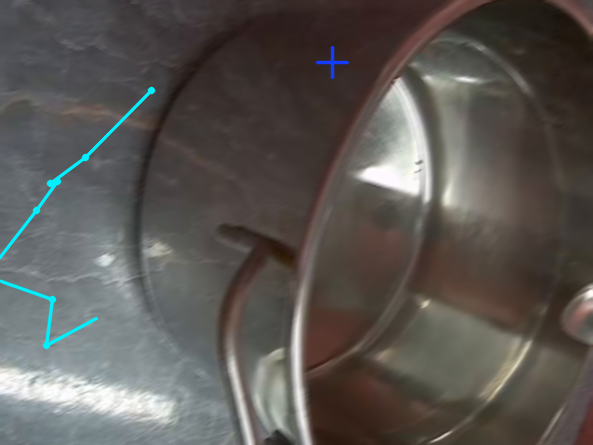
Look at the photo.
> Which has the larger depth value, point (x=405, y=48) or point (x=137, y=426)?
Point (x=137, y=426)
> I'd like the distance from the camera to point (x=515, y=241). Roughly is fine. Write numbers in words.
Four hundred ten millimetres
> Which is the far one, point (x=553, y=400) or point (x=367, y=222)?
Point (x=367, y=222)
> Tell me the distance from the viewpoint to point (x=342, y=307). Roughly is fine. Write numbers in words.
Four hundred forty-three millimetres
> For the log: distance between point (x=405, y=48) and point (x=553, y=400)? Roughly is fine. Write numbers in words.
Two hundred fifty-four millimetres
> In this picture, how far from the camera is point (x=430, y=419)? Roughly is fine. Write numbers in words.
Three hundred ninety-nine millimetres
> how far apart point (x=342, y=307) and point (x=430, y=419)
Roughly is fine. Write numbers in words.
One hundred two millimetres
